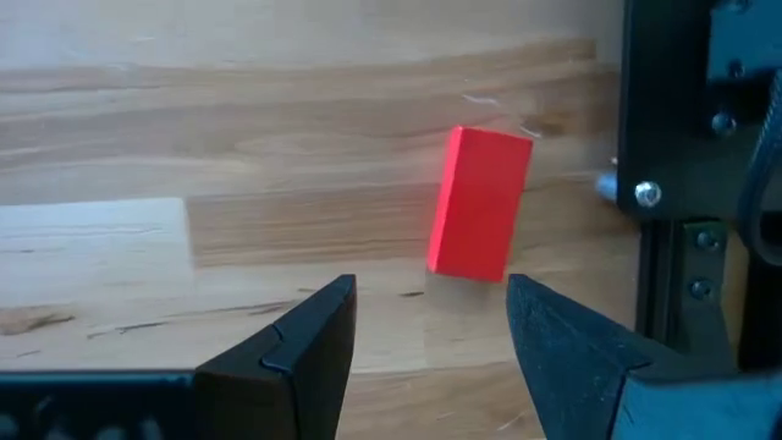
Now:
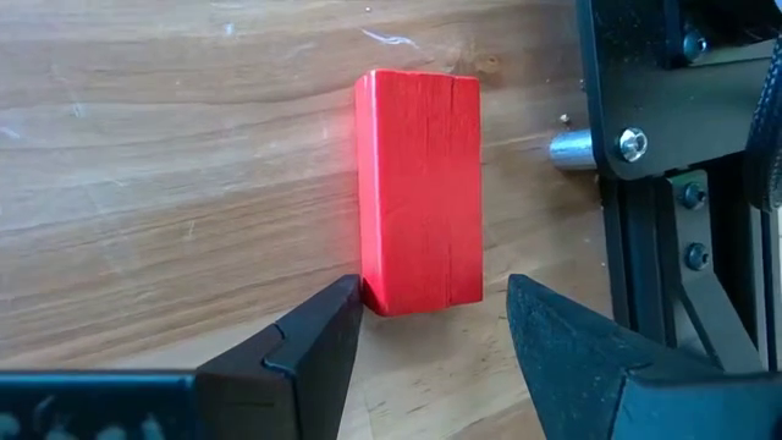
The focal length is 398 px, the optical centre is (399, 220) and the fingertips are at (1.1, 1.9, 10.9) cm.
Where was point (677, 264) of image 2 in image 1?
[680, 291]
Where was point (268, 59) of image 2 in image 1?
[397, 111]
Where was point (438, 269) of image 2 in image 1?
[476, 255]
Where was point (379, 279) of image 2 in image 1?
[437, 252]
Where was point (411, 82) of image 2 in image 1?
[484, 137]
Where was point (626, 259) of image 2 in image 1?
[650, 279]
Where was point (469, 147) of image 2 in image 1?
[516, 182]
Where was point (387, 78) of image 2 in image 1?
[469, 133]
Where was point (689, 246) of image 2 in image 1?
[696, 279]
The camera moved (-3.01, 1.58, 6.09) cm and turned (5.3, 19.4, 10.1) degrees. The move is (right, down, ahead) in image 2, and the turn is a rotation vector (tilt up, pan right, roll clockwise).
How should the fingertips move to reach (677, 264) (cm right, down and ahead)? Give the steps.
Match in image 1: (680, 291)
Lens distortion: small
With the camera's turn undone = (680, 291) rotated by (-5.3, -19.4, -10.1) degrees = (524, 283)
Shift in x = 524 - 677 = -153 px
Pixels from centre = 524 - 399 = 125 px
Depth = (focal length * move right - pixels from centre * move ahead) / shift = (398 * (-3.01) - 125 * 6.09) / (-153) = (-1197.98 - 761.25) / (-153) = -1959.23 / (-153) = 12.8 cm
Right of the camera = (x - centre x) * depth / focal length = (677 - 399) * 12.8 / 398 = 8.9 cm
Down from the camera = (y - centre y) * depth / focal length = (264 - 220) * 12.8 / 398 = 1.4 cm
From the fingertips = (right, down, depth) - fingertips = (8.9, 1.4, 12.8) - (1.1, 1.9, 10.9) = (7.8, -0.5, 1.9) cm
Between the fingers? no
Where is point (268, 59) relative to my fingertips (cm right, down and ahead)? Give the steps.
Match in image 1: (397, 111)
Lens distortion: small
With the camera's turn undone = (397, 111) rotated by (-5.3, -19.4, -10.1) degrees = (241, 158)
Shift in y = 158 - 59 = 99 px
Pixels from centre = 158 - 220 = -62 px
Depth = (focal length * move down - pixels from centre * move ahead) / shift = (398 * 1.58 - (-62) * 6.09) / 99 = (628.84 - (-377.58)) / 99 = 1006.42 / 99 = 10.2 cm
Right of the camera = (x - centre x) * depth / focal length = (268 - 399) * 10.2 / 398 = -3.4 cm
Down from the camera = (y - centre y) * depth / focal length = (59 - 220) * 10.2 / 398 = -4.1 cm
From the fingertips = (right, down, depth) - fingertips = (-3.4, -4.1, 10.2) - (1.1, 1.9, 10.9) = (-4.5, -6.0, -0.7) cm
Between the fingers? no
